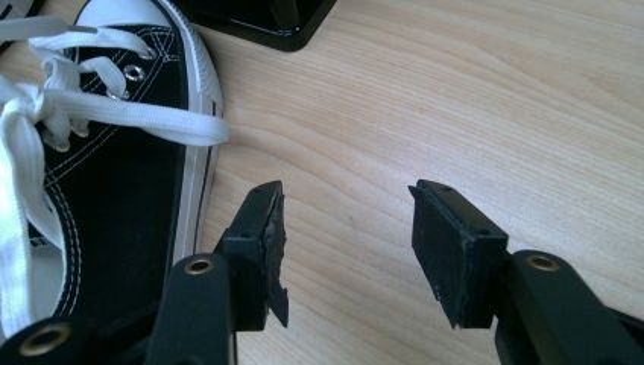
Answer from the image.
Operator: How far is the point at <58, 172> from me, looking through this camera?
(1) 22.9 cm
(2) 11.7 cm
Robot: (2)
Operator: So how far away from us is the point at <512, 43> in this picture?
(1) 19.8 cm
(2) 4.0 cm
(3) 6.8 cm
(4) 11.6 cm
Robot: (1)
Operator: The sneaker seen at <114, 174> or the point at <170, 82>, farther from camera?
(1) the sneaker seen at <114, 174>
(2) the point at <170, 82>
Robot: (2)
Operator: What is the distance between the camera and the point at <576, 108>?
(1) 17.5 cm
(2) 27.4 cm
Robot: (1)
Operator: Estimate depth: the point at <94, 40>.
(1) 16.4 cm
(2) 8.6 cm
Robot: (1)
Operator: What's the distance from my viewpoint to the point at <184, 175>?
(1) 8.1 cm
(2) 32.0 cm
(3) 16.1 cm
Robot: (3)
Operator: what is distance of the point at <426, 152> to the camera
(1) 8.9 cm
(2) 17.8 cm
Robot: (2)
